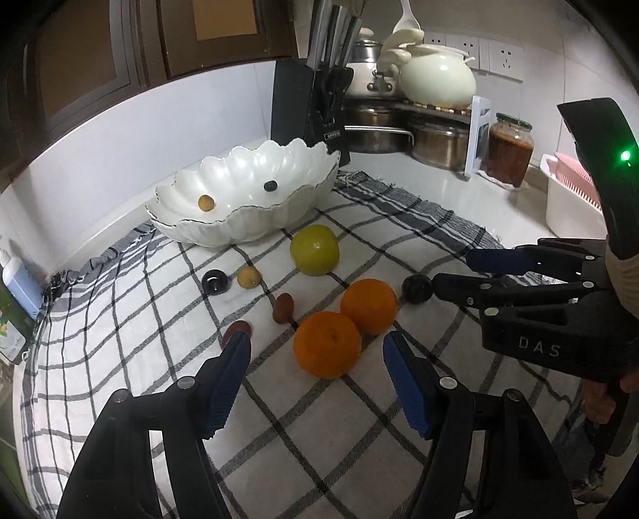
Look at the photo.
real distance the point at (328, 329) to the point at (401, 455) (centimetres) = 10
real distance the point at (143, 214) to the point at (503, 159) (centimetres) = 71
real distance the point at (125, 239) to the point at (415, 77) (centimetres) = 60
camera depth of the point at (415, 77) (centimetres) = 31
camera-to-point at (125, 239) distance (centimetres) = 35
